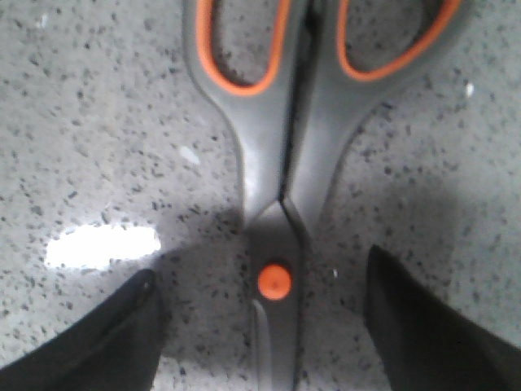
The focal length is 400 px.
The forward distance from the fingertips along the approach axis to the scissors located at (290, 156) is 0.017m.
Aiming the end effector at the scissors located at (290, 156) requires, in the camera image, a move up.
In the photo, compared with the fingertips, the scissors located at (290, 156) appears higher.
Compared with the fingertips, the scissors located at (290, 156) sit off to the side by 0.006m to the right.
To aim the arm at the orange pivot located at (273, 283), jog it 0.002m to the right and 0.002m up.
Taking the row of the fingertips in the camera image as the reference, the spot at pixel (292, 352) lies below it.
